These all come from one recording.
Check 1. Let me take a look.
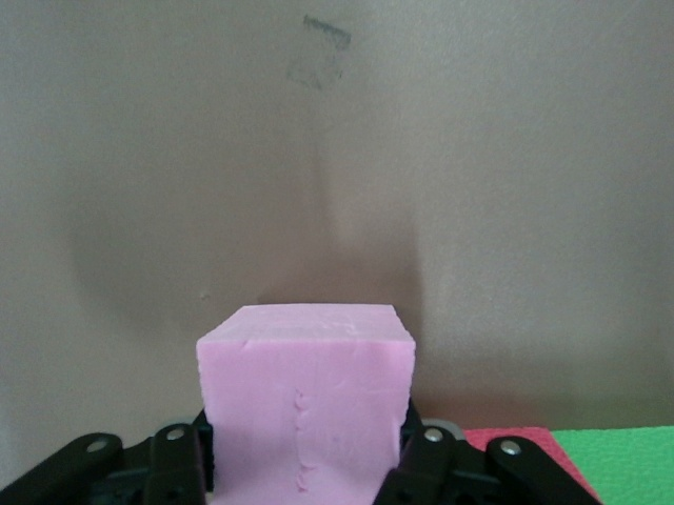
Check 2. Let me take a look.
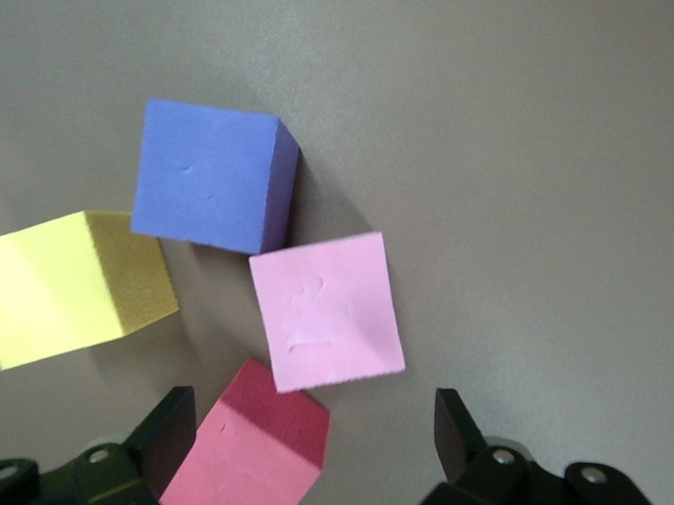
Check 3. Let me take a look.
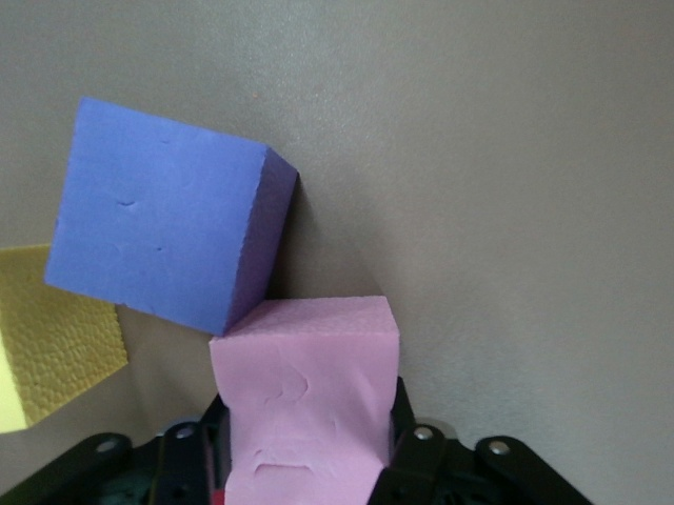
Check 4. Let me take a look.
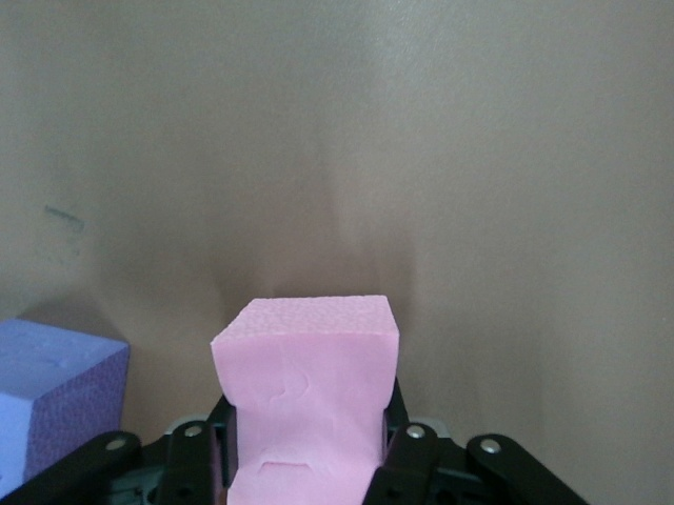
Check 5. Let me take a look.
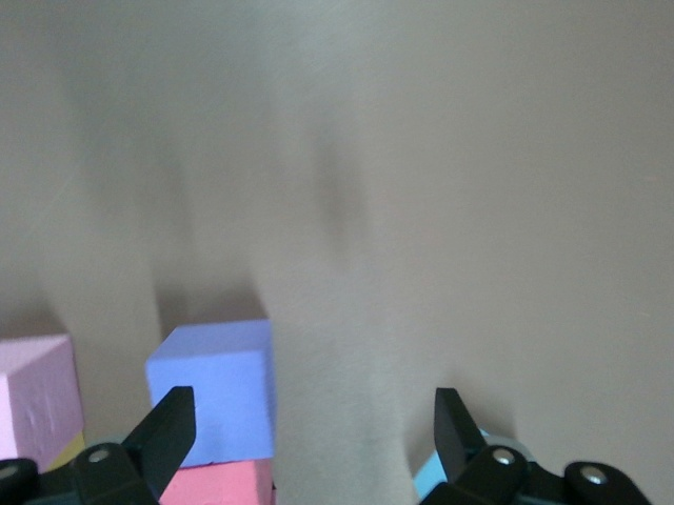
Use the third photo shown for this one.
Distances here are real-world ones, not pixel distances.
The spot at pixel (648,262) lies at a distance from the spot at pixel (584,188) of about 0.044 m.
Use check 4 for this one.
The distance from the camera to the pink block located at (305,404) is 0.130 m.
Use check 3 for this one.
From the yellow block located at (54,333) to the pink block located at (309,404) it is 0.100 m.
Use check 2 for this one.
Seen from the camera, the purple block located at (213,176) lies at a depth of 0.178 m.
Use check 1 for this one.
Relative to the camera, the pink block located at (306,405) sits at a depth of 0.119 m.
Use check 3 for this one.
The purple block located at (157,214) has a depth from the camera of 0.124 m.
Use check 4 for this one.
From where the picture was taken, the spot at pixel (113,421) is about 0.193 m away.
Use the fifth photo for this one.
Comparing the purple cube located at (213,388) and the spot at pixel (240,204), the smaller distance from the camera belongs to the purple cube located at (213,388).
